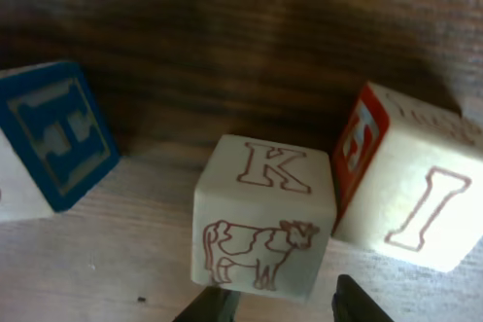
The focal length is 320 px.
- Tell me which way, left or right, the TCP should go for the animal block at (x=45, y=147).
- left
